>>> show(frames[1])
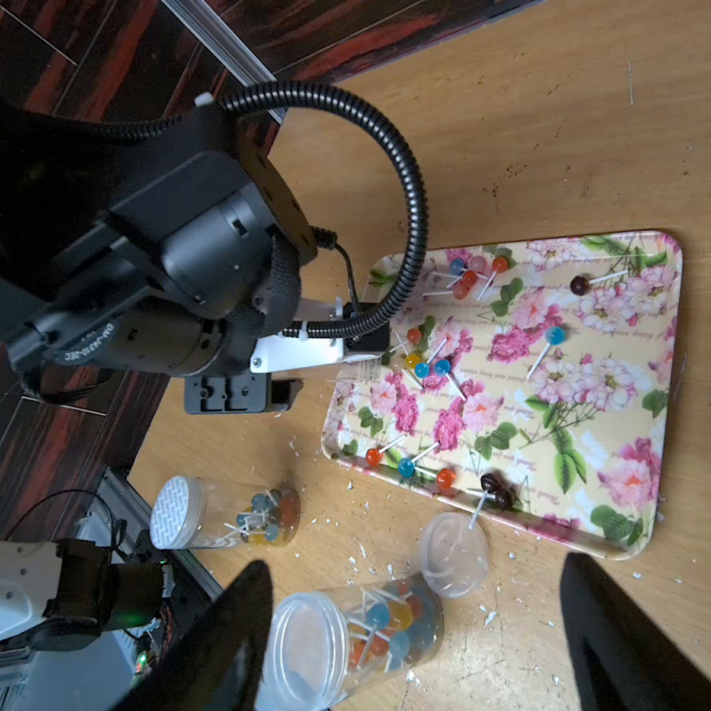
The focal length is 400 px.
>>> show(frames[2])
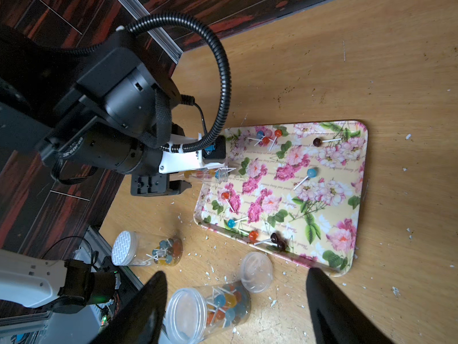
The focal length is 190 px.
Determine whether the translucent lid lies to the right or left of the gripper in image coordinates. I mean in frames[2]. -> Left
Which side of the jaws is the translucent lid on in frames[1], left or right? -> Left
